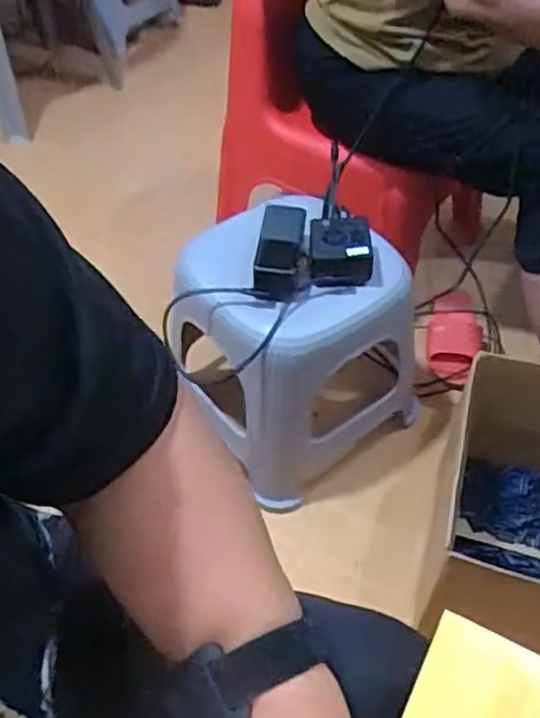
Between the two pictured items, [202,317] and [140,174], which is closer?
[202,317]

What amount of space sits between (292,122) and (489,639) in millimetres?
885

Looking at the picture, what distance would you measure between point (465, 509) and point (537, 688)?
0.609m

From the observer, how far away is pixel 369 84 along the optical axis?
1.048 m

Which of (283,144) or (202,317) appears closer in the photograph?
(202,317)

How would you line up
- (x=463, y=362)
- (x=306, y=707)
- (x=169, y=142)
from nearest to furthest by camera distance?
(x=306, y=707), (x=463, y=362), (x=169, y=142)

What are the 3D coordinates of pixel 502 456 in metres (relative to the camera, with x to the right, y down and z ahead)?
(0.324, 0.135, 0.981)

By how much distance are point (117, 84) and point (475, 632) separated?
67.27 inches

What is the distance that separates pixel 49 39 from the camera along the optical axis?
6.026 feet

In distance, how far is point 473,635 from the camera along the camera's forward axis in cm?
39.8

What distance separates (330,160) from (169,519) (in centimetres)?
82.9

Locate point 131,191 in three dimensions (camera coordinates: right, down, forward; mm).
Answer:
(-345, -418, 1783)

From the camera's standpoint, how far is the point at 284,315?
33.29 inches

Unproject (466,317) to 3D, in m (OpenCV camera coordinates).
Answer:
(0.341, -0.072, 1.218)

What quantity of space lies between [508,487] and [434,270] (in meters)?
0.537

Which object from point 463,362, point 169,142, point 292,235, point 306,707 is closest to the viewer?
point 306,707

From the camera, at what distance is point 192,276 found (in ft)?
2.929

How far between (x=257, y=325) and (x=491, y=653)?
528 mm

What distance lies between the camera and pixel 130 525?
330 mm

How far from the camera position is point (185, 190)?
5.356 ft

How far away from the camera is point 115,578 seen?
33.5cm

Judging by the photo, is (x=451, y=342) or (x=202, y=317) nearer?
(x=202, y=317)

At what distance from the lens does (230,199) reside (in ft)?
4.685
